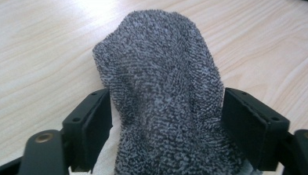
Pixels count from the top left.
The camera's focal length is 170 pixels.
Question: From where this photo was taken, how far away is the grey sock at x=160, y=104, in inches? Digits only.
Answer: 3

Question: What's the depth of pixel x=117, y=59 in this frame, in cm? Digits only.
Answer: 10

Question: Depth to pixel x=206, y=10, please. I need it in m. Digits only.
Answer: 0.20

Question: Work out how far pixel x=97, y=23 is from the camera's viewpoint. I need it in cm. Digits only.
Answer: 18

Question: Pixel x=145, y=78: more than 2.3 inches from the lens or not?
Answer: Yes.

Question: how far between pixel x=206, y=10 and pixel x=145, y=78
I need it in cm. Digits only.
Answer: 15

